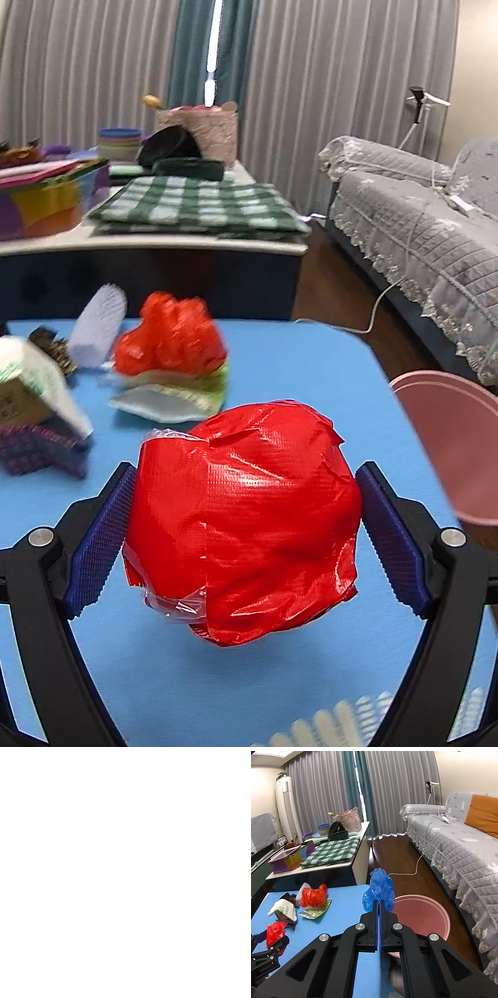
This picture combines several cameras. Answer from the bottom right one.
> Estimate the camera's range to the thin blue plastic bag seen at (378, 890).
About 141 mm.
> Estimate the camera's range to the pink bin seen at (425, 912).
About 412 mm.
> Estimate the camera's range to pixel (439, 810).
About 1350 mm.
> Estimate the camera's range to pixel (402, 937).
About 66 mm.
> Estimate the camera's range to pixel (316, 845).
About 759 mm.
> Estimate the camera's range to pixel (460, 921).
About 516 mm.
